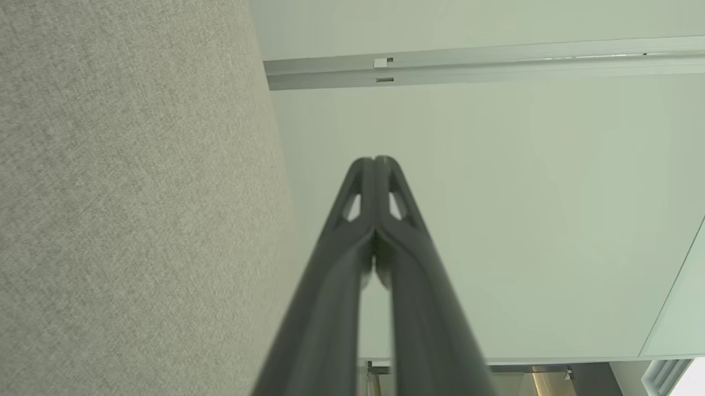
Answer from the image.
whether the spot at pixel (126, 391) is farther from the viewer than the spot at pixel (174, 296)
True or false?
false
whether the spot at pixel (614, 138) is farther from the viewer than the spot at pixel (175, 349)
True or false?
true
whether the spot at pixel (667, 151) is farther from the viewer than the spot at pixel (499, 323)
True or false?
false
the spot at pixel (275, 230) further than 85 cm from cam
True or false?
false
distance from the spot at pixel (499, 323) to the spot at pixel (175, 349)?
~103.2 cm
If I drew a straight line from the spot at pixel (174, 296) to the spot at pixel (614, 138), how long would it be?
~82.3 cm
